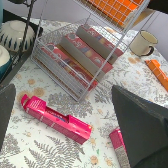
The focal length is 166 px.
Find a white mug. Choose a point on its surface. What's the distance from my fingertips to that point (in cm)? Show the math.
Where the fingertips would meet: pixel (63, 88), depth: about 14.9 cm
White mug: pixel (142, 43), depth: about 70.8 cm
Forward = object depth - fingertip depth = 70.8 - 14.9 = 55.9 cm
Right of the fingertips: about 33.8 cm
Down from the fingertips: about -12.5 cm
Straight-line distance = sqrt(forward^2 + right^2 + down^2) = sqrt(55.9^2 + 33.8^2 + (-12.5)^2) = 66.5 cm
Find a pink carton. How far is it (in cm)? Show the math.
Location: (55, 118)
Opposite edges: (21, 100), (89, 137)
Span in pixels = sqrt((89 - 21)^2 + (137 - 100)^2) = 77 px
True span: about 17.9 cm
Distance from the camera = focal length * true span / span in pixels = 166 * 17.9 / 77 = 38.6 cm
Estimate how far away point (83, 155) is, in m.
0.37
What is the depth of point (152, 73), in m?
0.69
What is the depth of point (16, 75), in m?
0.46
